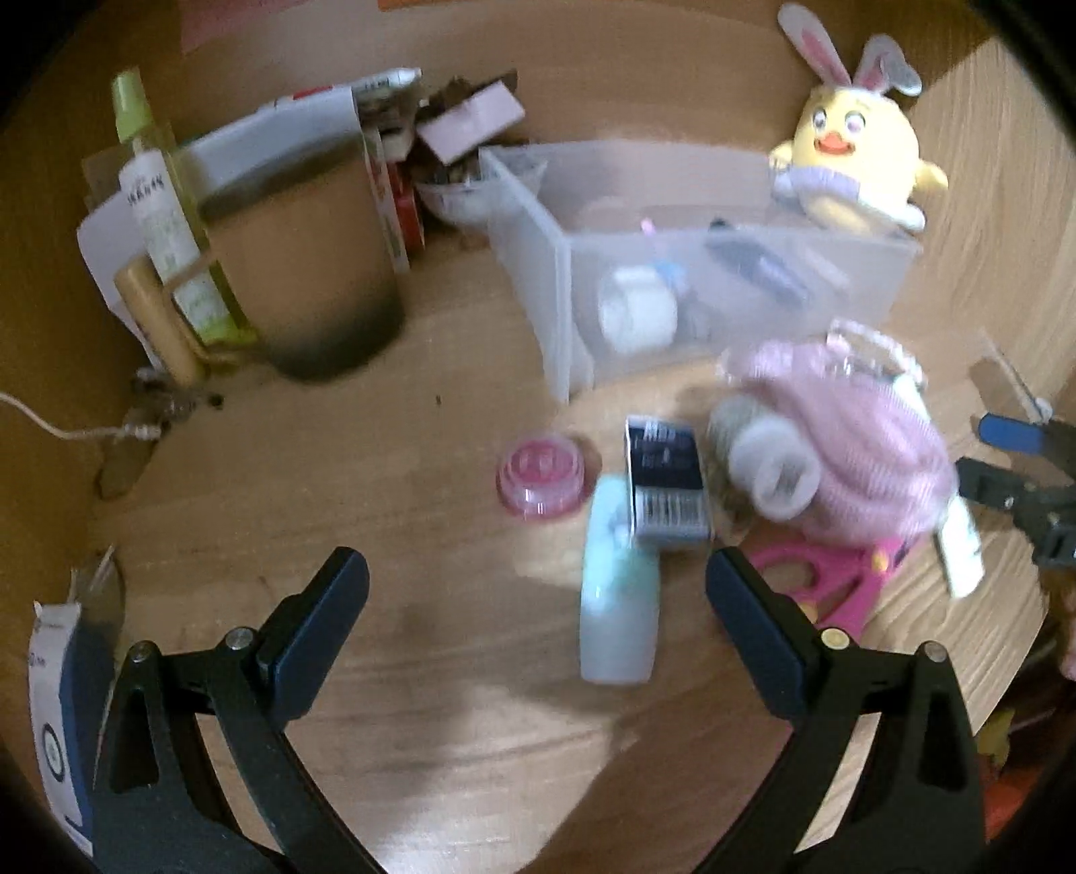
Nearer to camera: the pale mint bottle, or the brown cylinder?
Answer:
The pale mint bottle.
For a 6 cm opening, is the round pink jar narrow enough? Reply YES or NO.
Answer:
YES.
